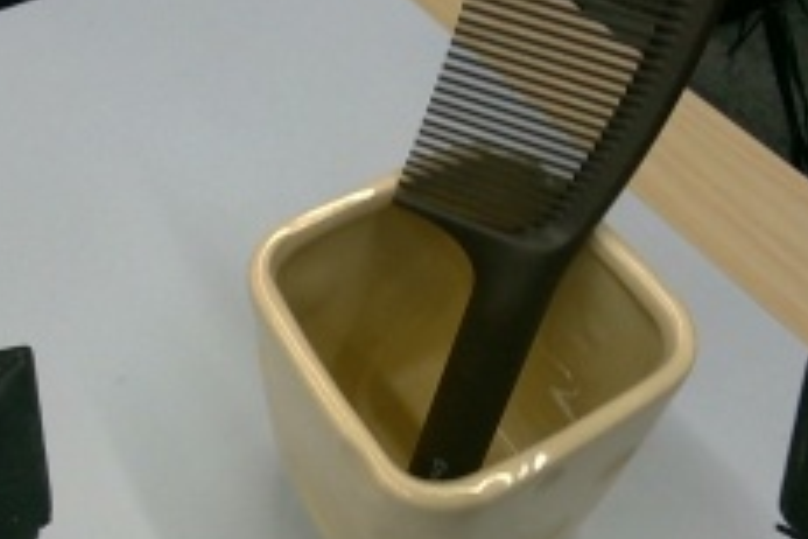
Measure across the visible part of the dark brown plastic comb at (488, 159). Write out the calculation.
Actual span ≈ 4.6 cm
Opposite edges: (420, 135), (611, 203)
Span in pixels = sqrt((611 - 420)^2 + (203 - 135)^2) = 203 px
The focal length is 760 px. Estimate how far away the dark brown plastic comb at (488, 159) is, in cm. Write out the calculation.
Depth = focal length * actual span / span in pixels = 760 * 4.6 / 203 = 17.2 cm
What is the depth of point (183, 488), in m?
0.261
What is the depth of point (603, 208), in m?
0.173
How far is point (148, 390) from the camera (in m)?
0.282
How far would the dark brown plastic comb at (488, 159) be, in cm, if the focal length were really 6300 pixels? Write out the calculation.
Depth = focal length * actual span / span in pixels = 6300 * 4.6 / 203 = 142.8 cm
